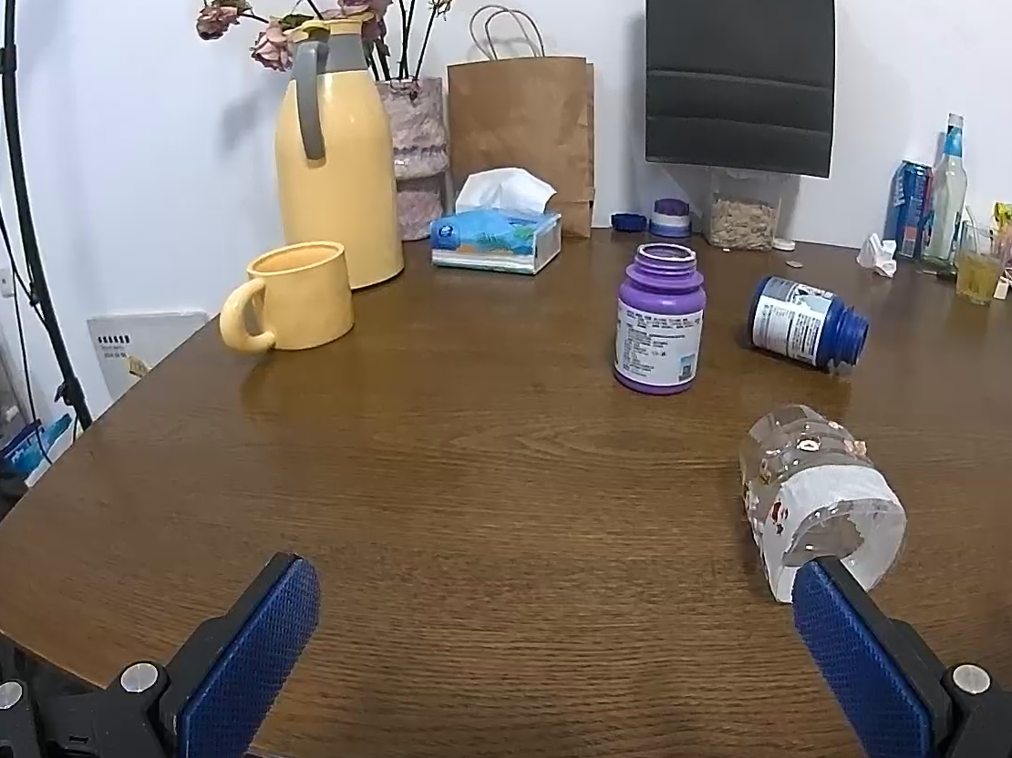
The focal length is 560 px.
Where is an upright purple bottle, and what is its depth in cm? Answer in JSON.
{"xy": [658, 317], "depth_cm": 37.1}
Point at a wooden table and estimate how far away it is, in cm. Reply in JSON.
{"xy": [423, 497], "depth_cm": 30.7}
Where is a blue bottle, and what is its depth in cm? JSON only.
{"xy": [810, 321], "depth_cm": 41.2}
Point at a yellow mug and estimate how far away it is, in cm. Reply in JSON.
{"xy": [293, 295], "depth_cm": 44.3}
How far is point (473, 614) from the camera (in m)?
0.239
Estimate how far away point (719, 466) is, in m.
0.333
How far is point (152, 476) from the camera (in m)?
0.310
